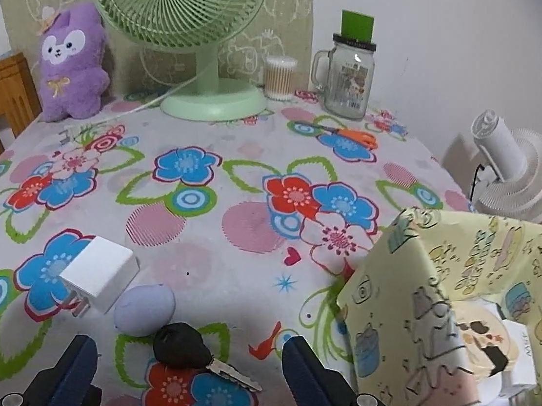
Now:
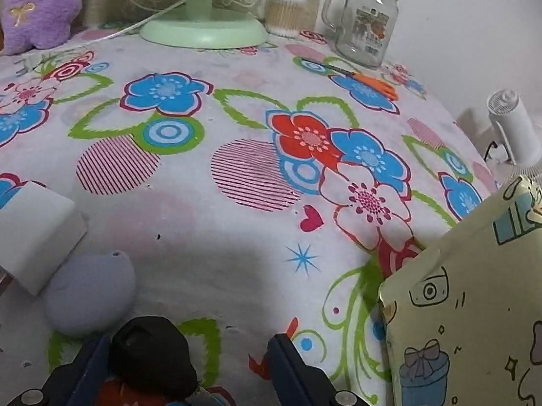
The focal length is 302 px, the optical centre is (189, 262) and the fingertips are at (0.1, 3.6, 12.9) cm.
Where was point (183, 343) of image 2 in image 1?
[199, 338]
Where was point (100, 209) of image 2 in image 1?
[146, 256]
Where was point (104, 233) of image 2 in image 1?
[150, 271]
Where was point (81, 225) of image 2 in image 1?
[135, 266]
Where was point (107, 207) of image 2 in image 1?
[151, 254]
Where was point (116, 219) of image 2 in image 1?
[158, 262]
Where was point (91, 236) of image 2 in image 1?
[142, 273]
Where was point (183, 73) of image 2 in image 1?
[199, 147]
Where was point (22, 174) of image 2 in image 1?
[83, 230]
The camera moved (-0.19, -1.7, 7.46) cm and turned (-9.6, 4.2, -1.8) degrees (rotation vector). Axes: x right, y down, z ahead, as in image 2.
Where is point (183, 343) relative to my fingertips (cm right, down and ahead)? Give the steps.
Same point in image 1: (199, 338)
Lens distortion: small
Corrected for the turn = (199, 338) rotated by (9.6, -4.2, 1.8) degrees = (175, 286)
Disparity in y = 286 − 343 = -57 px
Pixels from centre = 286 − 262 = 24 px
Depth = (focal length × move down − pixels from centre × move ahead) ÷ disparity = (302 × (-1.7) − 24 × 7.46) ÷ (-57) = (-513.4 − 179.04) ÷ (-57) = -692.44 ÷ (-57) = 12.1 cm
Right of the camera ≈ -0.2 cm
Down from the camera ≈ 3.4 cm
From the fingertips = (right, down, depth) − fingertips = (-0.2, 3.4, 12.1) − (0.1, 3.6, 12.9) = (-0.3, -0.2, -0.8) cm
If I closed now, would that point be between the fingertips? yes
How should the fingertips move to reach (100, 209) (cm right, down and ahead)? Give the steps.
Same point in image 1: (146, 256)
Lens distortion: too large to triangulate
Depth by eye ≈ 15.8 cm
Right of the camera ≈ -4.9 cm
Down from the camera ≈ -2.9 cm
From the fingertips = (right, down, depth) − fingertips = (-4.9, -2.9, 15.8) − (0.1, 3.6, 12.9) = (-5.0, -6.5, 2.9) cm
If I closed now, would that point be between the fingertips? no
